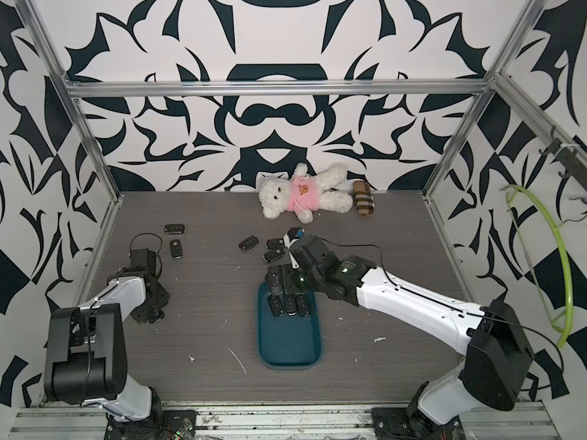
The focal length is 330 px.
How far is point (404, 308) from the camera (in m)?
0.514
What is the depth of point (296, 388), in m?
0.811
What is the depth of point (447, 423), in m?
0.619
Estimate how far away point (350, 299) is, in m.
0.585
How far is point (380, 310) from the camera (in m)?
0.568
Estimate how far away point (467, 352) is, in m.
0.444
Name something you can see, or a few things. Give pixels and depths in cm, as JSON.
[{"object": "teal plastic storage tray", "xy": [293, 342], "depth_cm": 87.5}, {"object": "black key fob tilted", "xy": [247, 243], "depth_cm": 106.3}, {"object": "brown plaid cylinder toy", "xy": [364, 201], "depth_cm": 115.6}, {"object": "white teddy bear pink shirt", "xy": [302, 194], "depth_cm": 111.7}]
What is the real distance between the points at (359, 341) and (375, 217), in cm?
46.0
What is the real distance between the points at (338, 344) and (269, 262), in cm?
31.1
